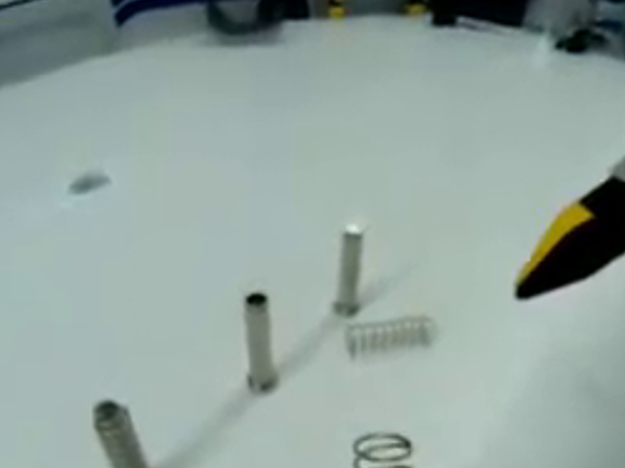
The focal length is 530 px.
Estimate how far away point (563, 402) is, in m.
0.286
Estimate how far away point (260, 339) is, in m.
0.250
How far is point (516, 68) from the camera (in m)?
0.991
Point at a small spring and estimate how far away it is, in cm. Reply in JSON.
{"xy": [402, 332], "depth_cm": 31.9}
